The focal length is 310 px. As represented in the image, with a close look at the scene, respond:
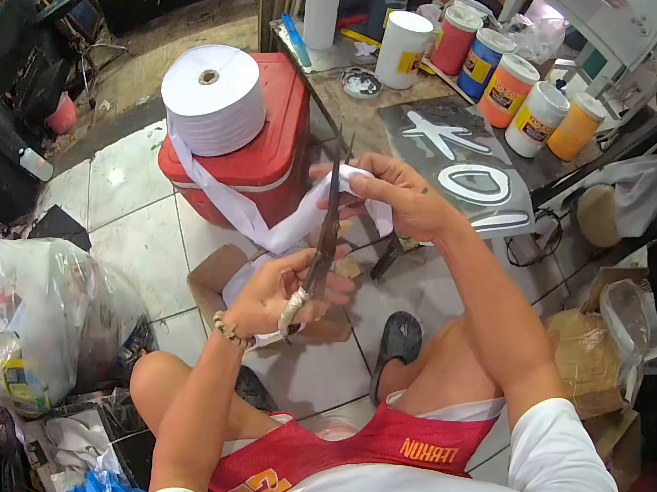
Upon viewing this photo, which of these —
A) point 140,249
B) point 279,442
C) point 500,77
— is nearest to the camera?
point 279,442

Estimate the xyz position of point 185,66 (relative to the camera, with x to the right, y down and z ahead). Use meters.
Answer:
(-0.300, -0.374, 0.505)

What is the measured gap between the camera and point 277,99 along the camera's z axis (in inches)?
26.44

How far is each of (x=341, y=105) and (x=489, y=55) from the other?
1.193 feet

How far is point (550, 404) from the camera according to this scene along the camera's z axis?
9.01 inches

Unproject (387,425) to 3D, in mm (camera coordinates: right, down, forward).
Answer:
(101, 309, 454)

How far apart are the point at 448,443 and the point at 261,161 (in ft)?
2.076

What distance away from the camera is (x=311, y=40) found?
2.088ft

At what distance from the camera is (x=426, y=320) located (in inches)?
33.60

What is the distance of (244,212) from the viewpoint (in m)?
0.656

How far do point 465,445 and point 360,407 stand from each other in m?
0.422

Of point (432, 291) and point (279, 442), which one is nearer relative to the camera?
point (279, 442)

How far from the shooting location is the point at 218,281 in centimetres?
61.1

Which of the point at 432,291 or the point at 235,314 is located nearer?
the point at 235,314

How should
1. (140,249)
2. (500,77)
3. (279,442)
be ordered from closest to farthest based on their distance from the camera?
1. (279,442)
2. (500,77)
3. (140,249)

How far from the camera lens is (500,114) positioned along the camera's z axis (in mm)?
569

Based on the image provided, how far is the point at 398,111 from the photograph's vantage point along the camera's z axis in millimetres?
603

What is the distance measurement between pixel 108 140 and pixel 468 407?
4.878ft

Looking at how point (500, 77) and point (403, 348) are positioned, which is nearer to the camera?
point (500, 77)

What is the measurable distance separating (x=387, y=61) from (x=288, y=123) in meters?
0.265

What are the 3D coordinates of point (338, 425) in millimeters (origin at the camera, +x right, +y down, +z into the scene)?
(25, 454, 676)

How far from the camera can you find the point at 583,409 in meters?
0.440

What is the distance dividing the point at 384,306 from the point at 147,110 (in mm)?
1241
